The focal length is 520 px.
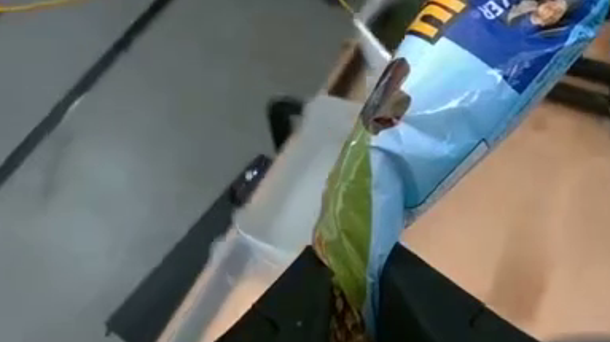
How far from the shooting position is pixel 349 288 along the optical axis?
95mm

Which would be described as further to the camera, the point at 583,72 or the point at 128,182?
the point at 128,182

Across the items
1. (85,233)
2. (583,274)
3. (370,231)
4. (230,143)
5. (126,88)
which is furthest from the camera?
(126,88)

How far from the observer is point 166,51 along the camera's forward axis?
2.024m

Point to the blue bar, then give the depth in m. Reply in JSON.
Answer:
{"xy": [484, 31], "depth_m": 0.102}

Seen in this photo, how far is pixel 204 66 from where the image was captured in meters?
1.960

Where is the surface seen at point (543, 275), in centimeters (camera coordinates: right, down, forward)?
(24.3, 10.7, 53.4)

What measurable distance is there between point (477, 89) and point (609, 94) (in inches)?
25.38

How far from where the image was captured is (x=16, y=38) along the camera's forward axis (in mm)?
2131

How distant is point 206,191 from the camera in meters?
1.618

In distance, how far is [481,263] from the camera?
546 millimetres

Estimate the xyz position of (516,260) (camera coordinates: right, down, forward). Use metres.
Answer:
(0.220, 0.093, 0.546)

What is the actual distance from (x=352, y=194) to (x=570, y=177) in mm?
583

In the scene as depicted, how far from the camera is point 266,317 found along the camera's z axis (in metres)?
0.072

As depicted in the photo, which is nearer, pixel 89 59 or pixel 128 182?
pixel 128 182

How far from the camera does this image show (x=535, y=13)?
0.336ft

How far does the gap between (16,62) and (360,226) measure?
2.324 meters

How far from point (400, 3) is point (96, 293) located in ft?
4.052
